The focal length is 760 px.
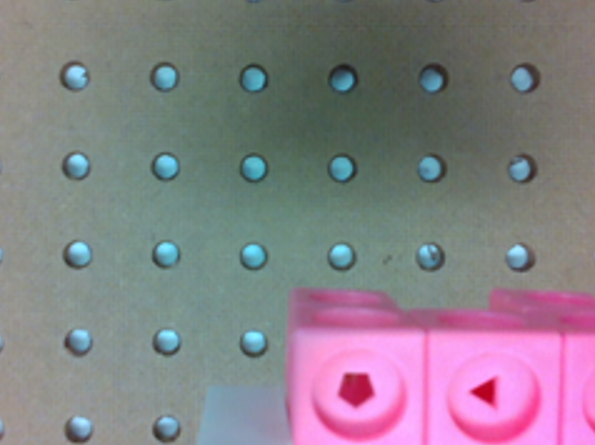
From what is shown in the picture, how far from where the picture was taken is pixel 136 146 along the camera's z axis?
21.6 centimetres

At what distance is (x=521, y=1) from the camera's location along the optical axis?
8.51 inches

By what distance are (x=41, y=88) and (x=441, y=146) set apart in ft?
0.374

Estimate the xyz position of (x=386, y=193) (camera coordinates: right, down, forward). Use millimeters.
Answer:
(25, -8, 219)

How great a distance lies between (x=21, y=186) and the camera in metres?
0.216

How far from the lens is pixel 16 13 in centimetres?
21.2

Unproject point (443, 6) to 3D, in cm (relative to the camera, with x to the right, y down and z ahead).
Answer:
(4.1, -6.0, 21.5)

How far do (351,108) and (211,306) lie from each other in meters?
0.069

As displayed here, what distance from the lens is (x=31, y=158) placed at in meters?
0.215

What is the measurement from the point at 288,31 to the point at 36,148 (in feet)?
0.258

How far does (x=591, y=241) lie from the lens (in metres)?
0.222

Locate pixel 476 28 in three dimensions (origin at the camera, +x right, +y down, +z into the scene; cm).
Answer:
(5.0, -5.4, 21.6)

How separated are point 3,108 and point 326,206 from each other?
0.312 ft

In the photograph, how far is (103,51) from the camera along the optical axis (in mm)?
213

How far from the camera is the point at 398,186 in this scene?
0.219m

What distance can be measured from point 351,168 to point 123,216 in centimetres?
6.7

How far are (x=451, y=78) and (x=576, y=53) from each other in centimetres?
3.5

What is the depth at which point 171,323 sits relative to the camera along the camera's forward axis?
0.220m
